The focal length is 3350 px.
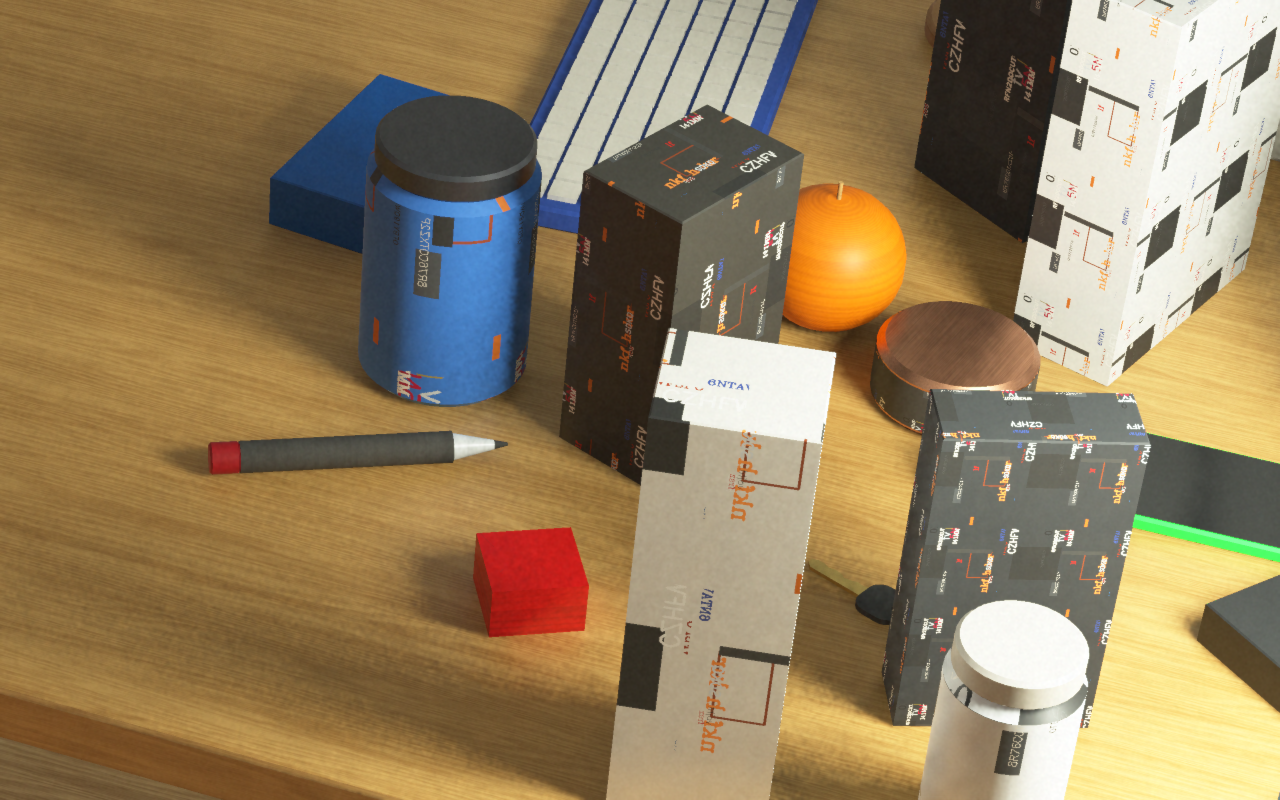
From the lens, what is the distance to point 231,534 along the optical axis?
1.60 m

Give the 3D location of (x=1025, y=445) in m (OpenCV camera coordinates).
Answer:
(0.166, 0.020, 1.438)

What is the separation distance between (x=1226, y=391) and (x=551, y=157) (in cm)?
39.5

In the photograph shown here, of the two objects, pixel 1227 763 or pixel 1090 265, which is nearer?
pixel 1227 763

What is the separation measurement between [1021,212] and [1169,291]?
11.6 cm

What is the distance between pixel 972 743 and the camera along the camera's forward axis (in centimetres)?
140.4

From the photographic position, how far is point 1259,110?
1.78 meters

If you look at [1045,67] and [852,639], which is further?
[1045,67]

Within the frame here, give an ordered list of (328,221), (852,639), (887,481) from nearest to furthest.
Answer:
(852,639)
(887,481)
(328,221)

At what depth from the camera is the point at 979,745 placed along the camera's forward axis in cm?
140.2

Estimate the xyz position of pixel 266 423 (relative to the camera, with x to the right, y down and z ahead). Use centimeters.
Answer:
(-18.7, 1.2, 167.3)

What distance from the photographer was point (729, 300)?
162.9 centimetres

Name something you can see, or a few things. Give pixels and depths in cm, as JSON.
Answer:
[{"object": "key", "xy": [866, 599], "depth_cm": 159.7}]

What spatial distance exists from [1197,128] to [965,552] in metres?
0.35

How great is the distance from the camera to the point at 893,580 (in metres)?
1.62

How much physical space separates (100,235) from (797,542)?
572 millimetres

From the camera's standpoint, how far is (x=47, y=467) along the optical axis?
162.9 cm

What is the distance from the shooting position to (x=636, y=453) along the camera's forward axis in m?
1.65
